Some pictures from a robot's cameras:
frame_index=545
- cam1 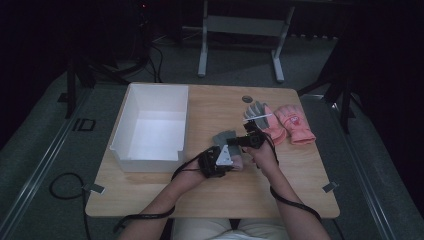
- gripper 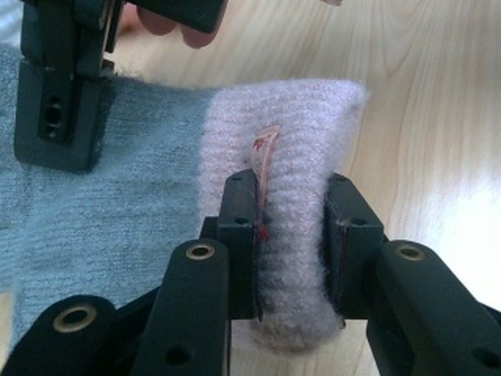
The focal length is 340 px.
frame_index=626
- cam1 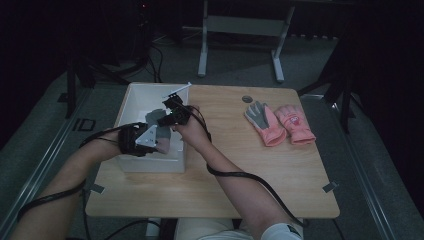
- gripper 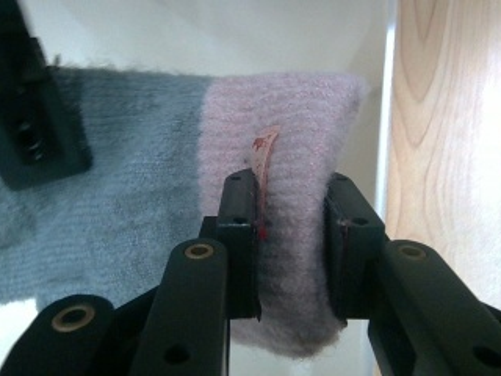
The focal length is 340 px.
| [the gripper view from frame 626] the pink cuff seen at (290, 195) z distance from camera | 9.4 cm. |
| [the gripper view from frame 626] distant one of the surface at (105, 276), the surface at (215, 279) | The surface at (105, 276). |
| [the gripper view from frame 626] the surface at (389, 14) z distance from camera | 22.2 cm. |
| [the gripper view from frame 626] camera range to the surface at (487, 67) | 19.7 cm. |
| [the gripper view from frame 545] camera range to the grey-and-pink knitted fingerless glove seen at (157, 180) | 13.6 cm. |
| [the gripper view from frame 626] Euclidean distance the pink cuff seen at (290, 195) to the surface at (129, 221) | 6.5 cm. |
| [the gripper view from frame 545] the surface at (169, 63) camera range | 23.2 cm. |
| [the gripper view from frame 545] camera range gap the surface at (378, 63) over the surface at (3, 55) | 5.6 cm. |
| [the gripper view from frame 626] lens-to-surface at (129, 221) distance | 12.6 cm. |
